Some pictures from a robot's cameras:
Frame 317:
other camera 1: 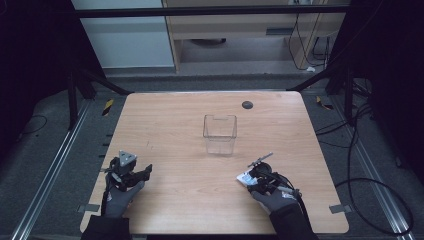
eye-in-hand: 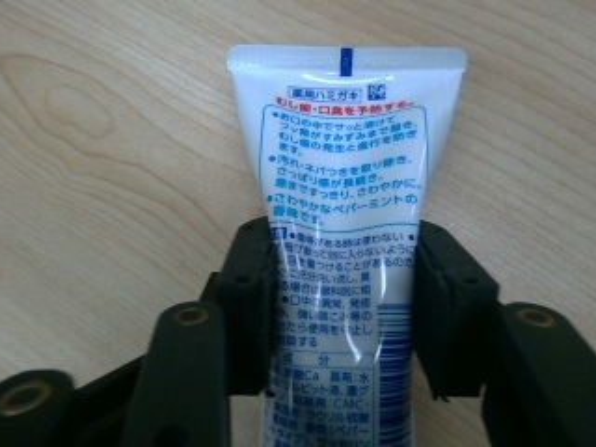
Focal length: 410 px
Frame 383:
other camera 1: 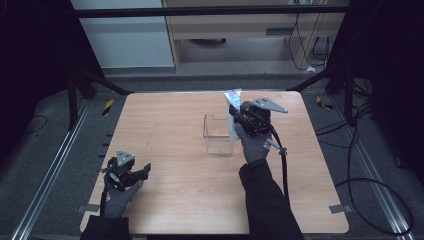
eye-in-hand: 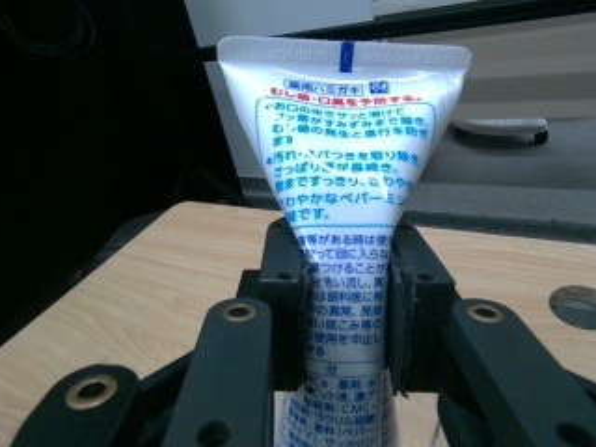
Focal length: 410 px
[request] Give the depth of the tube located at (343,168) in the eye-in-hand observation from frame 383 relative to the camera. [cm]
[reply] 9.3
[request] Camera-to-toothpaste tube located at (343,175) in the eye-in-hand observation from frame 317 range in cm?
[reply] 8.6
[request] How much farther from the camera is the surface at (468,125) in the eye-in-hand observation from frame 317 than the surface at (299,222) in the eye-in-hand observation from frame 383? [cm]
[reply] 2.8
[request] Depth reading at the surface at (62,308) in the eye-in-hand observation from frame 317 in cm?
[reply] 12.5
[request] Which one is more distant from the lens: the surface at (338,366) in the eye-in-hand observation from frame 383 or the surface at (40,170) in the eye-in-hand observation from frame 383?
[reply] surface at (40,170) in the eye-in-hand observation from frame 383
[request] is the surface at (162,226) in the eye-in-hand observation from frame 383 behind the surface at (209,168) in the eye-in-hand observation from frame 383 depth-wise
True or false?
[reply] false
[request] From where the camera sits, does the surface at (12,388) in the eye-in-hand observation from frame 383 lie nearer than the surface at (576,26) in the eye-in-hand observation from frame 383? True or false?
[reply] true
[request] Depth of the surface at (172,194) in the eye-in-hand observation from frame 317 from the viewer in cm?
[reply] 12.6
